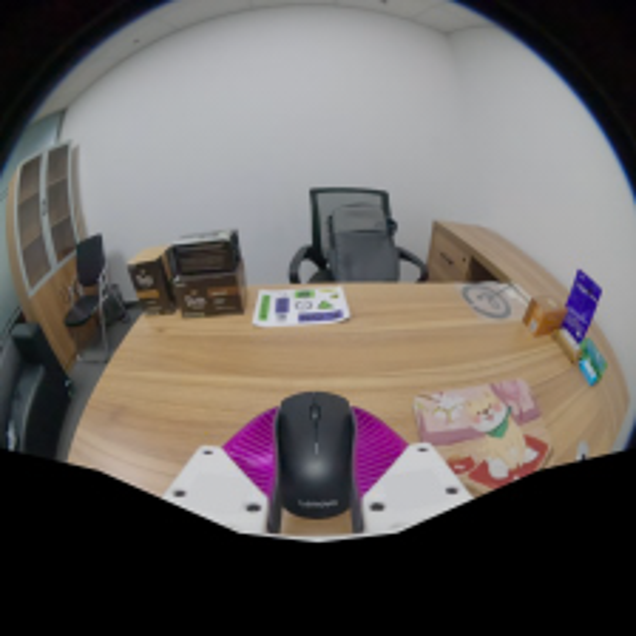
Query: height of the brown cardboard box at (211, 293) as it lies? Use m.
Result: 0.090 meters.
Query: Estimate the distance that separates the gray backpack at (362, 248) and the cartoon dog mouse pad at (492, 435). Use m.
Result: 0.976 meters.
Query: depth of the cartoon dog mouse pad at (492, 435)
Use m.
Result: 0.267 meters.
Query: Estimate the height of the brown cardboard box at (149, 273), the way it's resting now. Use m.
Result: 0.149 meters.
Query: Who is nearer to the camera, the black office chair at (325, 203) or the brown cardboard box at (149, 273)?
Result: The brown cardboard box.
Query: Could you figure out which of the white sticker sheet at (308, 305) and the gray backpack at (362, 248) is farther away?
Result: The gray backpack.
